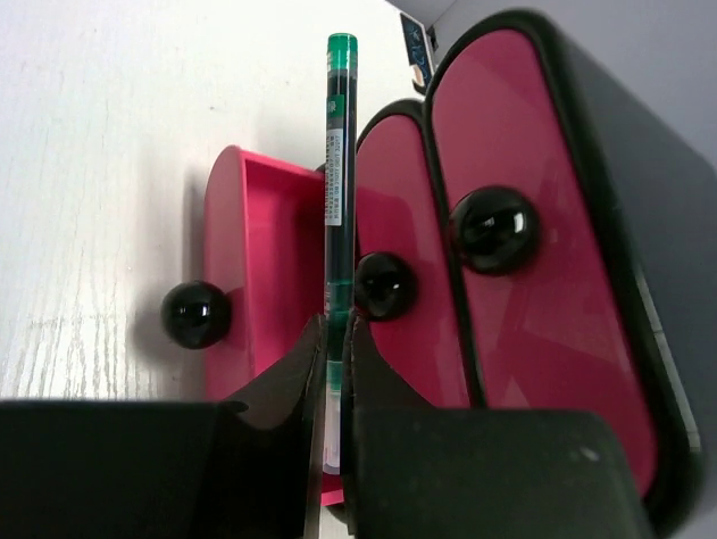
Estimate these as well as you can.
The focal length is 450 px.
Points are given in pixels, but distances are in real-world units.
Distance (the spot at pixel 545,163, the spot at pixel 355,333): 3.5 in
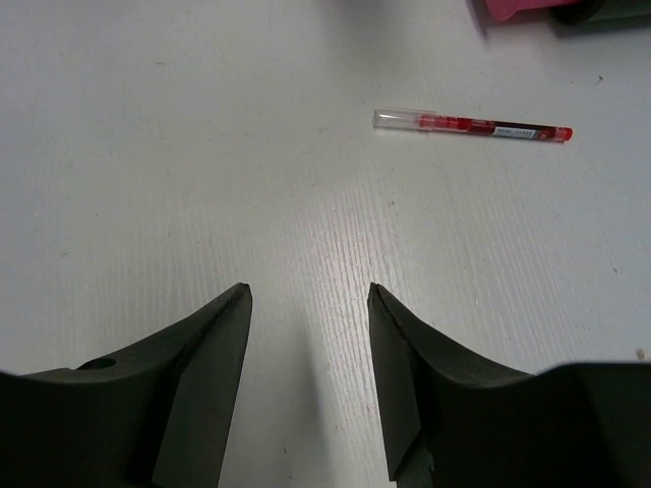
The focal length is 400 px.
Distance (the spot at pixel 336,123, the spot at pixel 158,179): 4.9 in
